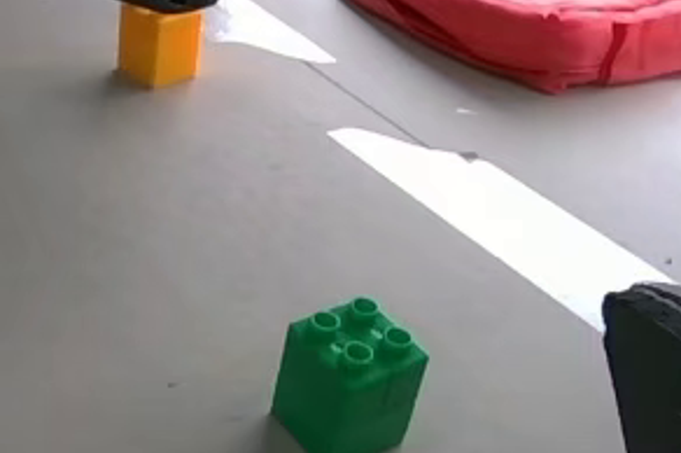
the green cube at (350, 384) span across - 47 mm
